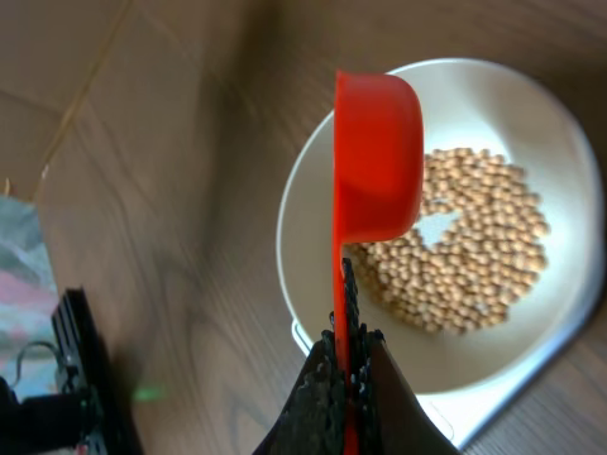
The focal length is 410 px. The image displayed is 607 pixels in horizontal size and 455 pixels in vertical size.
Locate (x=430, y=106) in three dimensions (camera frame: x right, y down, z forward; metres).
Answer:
(0.073, -0.070, 0.231)

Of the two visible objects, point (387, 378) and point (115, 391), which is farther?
point (115, 391)

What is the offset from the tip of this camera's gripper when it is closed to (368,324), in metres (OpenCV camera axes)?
(0.032, 0.024, 0.152)

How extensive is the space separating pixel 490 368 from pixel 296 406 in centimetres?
13.5

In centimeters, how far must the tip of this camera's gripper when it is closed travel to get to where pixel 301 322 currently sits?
13.6

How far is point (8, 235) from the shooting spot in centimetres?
93.1

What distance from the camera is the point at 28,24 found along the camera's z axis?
0.723 m

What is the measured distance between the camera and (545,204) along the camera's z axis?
209mm

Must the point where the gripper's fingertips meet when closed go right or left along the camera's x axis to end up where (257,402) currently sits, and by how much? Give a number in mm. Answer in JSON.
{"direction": "left", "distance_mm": 49}

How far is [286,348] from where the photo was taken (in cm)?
36.4

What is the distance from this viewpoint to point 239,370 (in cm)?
39.6

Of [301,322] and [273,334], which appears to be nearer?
[301,322]

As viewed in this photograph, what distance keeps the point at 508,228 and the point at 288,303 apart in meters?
0.130

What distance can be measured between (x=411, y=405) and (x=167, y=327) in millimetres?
465

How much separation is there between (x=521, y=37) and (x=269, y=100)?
0.252 m

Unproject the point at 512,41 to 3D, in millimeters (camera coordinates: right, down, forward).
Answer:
(150, -134, 281)

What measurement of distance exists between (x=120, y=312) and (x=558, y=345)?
0.516m

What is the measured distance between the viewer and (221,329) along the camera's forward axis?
16.71 inches

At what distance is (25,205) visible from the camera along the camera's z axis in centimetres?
91.0

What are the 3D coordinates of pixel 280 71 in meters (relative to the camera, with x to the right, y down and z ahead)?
(-0.024, -0.168, 0.443)

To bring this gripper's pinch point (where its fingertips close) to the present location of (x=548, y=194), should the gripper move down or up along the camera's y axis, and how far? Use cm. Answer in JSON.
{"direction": "up", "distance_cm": 5.2}

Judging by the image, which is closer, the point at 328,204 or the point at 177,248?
the point at 328,204

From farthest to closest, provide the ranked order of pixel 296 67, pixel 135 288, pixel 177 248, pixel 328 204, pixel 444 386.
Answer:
pixel 135 288 → pixel 177 248 → pixel 296 67 → pixel 328 204 → pixel 444 386

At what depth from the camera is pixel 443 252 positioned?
9.48 inches

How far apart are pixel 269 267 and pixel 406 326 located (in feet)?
0.584

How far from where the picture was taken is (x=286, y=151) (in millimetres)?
412

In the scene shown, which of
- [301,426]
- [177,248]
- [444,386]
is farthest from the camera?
[177,248]
